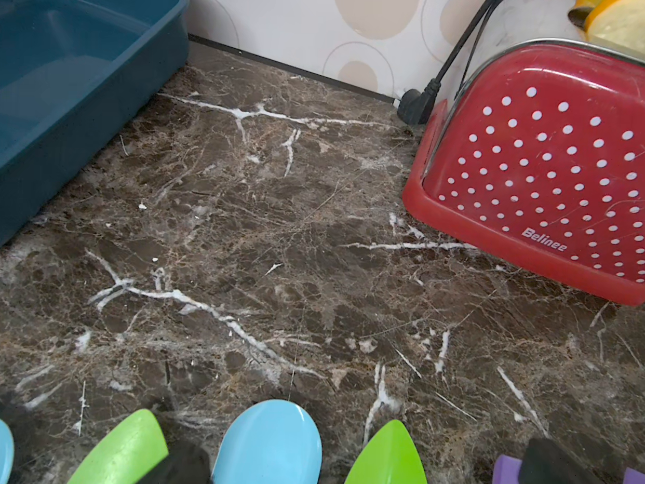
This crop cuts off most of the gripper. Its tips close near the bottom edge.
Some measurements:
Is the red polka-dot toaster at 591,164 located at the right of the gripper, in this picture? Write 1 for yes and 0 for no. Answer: 1
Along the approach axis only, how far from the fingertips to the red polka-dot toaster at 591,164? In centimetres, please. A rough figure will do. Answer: 21 centimetres
